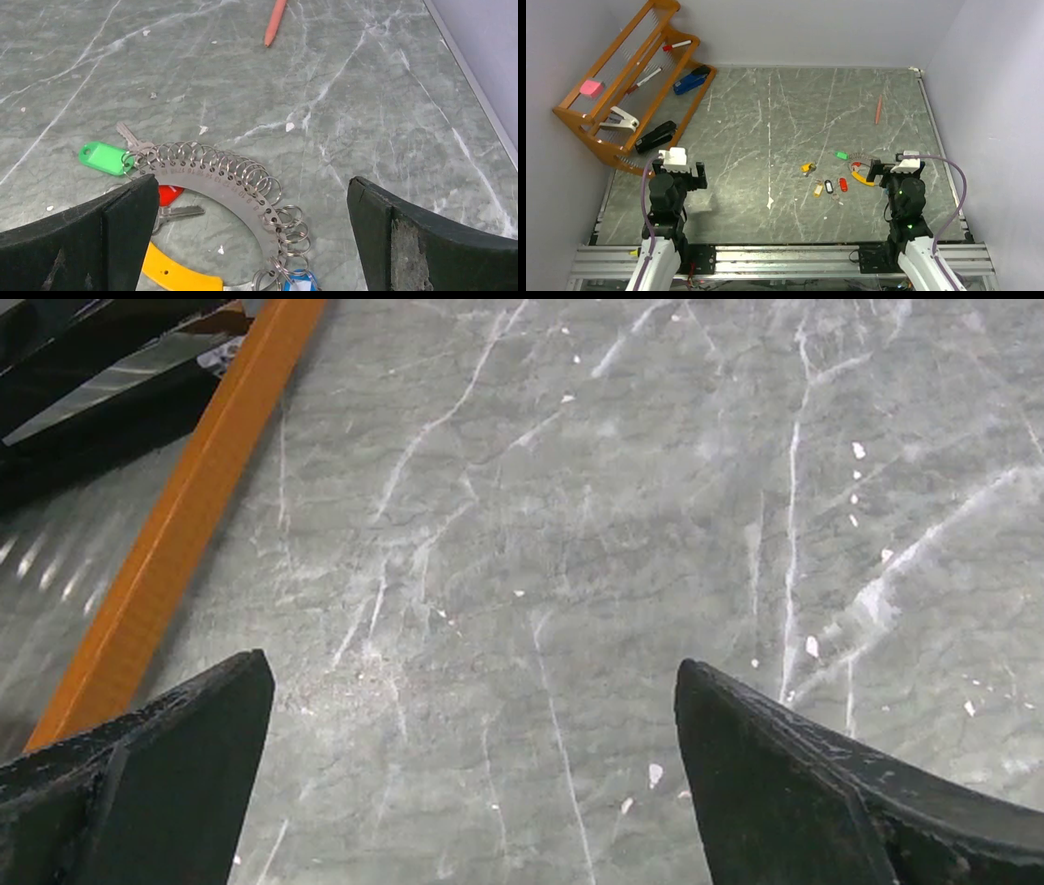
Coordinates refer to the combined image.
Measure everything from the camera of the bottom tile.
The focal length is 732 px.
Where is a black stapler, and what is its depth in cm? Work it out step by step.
Pixel: (52, 340)
Edge pixels: (10, 308), (115, 464)
Size in the image = sqrt((115 - 10)^2 + (464 - 308)^2) = 188 px
Real size: about 6.1 cm
Distance = focal length * real size / size in the image = 732 * 6.1 / 188 = 23.8 cm
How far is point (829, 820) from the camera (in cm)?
8.4
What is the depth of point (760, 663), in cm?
23.2
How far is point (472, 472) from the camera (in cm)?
26.8
